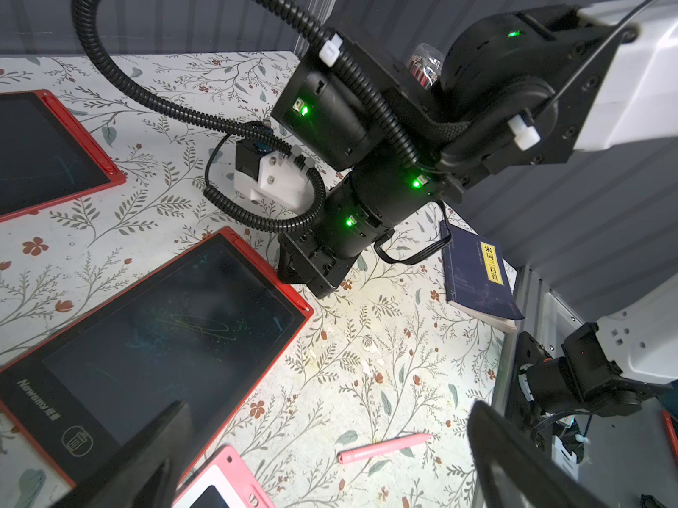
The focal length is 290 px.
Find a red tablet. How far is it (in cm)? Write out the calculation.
Location: (187, 339)
Edges: (115, 296), (209, 444)
Size in the image = sqrt((209 - 115)^2 + (444 - 296)^2) = 175 px
True size: about 14.4 cm
Distance from the camera = focal length * true size / size in the image = 290 * 14.4 / 175 = 23.9 cm
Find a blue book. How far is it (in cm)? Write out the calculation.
Location: (478, 288)
Edges: (458, 227), (491, 325)
Size in the image = sqrt((491 - 458)^2 + (325 - 227)^2) = 103 px
True size: about 18.9 cm
Distance from the camera = focal length * true size / size in the image = 290 * 18.9 / 103 = 53.2 cm
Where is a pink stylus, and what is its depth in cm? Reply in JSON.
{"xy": [374, 450], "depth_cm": 28.6}
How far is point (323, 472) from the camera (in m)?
0.257
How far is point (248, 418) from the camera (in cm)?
25.3
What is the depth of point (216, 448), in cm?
23.2
